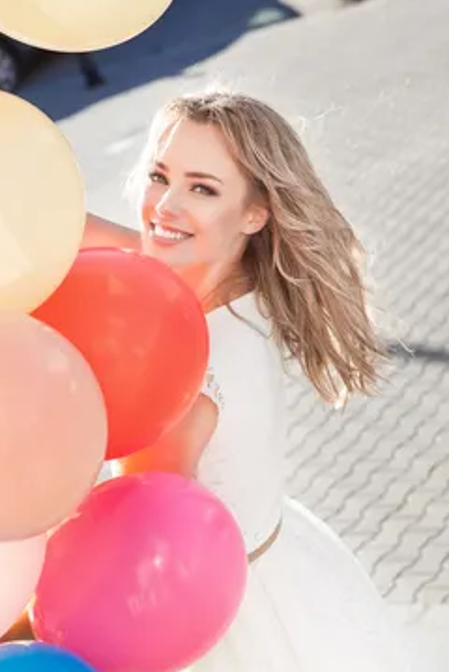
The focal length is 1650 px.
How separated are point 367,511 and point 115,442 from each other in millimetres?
3747

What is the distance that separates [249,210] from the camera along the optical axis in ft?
10.5

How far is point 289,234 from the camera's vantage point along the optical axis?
10.6ft

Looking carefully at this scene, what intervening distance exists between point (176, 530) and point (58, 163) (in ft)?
2.03

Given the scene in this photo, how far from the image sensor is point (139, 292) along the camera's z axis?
8.73ft

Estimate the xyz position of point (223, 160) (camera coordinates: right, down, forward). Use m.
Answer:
(0.00, -0.34, 3.18)

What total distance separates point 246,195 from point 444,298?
4832mm

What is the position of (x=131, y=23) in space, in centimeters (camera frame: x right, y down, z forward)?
(-15, -51, 271)

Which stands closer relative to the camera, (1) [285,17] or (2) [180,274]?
(2) [180,274]

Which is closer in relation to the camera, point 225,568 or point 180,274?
point 225,568

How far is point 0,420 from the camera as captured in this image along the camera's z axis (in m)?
2.37

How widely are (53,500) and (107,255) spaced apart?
50cm

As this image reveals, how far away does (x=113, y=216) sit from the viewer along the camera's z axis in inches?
398

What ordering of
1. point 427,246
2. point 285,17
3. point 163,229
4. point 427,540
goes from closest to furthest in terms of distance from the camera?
point 163,229
point 427,540
point 427,246
point 285,17

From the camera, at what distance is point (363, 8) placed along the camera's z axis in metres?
13.7

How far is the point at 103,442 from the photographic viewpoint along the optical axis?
2497 millimetres

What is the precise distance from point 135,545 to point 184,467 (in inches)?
12.0

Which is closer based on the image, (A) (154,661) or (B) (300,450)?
(A) (154,661)

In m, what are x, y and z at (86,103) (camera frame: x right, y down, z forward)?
(-1.15, -1.94, 13.86)

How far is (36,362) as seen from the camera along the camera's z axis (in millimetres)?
2416

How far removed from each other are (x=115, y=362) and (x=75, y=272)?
0.18 meters

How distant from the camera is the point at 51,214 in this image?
8.30 ft

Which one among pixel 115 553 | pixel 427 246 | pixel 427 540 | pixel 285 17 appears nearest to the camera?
pixel 115 553
